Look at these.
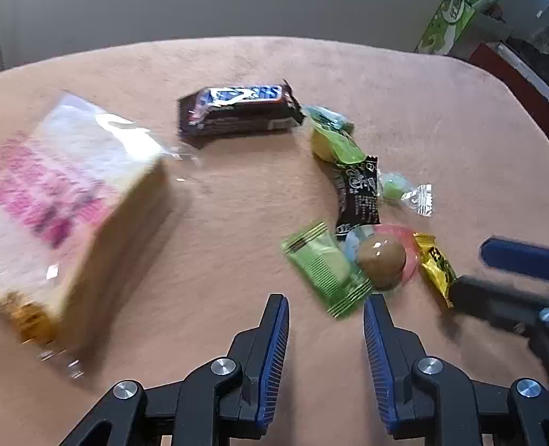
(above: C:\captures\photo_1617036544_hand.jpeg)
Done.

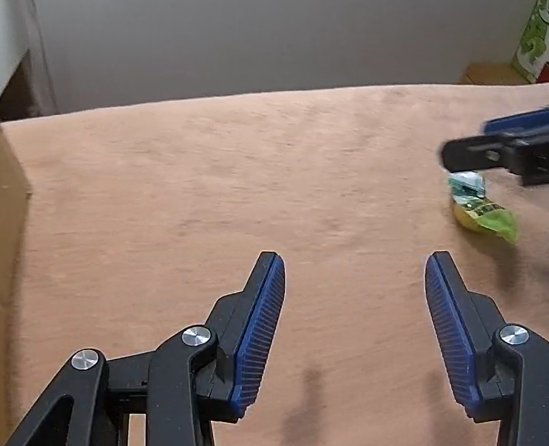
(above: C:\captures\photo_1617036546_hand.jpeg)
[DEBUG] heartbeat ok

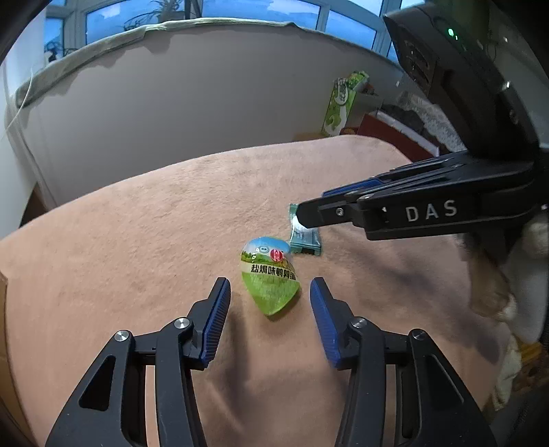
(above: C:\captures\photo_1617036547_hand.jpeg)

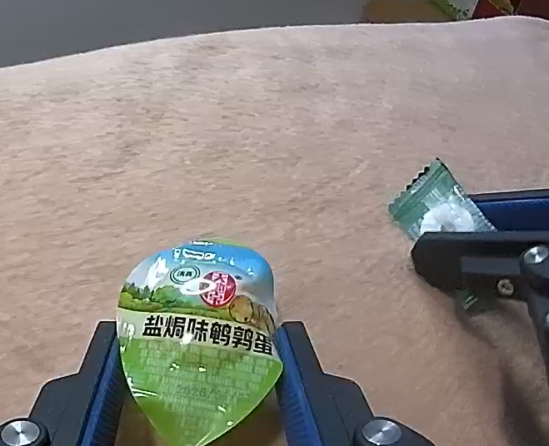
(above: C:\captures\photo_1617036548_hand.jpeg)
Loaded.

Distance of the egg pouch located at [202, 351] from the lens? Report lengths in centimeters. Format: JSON {"value_cm": 10.3}
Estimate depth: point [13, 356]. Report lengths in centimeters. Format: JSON {"value_cm": 12.0}
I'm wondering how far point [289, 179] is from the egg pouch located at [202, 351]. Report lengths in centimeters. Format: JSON {"value_cm": 8.6}
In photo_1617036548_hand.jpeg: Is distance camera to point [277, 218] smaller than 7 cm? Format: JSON {"value": false}
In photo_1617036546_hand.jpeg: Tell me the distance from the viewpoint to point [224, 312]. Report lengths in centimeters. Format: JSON {"value_cm": 9.8}
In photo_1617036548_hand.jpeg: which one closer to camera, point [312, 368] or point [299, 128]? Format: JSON {"value": "point [312, 368]"}
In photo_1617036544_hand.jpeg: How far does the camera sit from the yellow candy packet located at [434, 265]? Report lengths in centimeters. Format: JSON {"value_cm": 16.2}
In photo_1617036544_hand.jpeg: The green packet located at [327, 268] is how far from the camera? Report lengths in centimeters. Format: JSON {"value_cm": 15.5}
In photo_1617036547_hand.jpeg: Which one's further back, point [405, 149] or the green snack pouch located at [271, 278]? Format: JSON {"value": "point [405, 149]"}
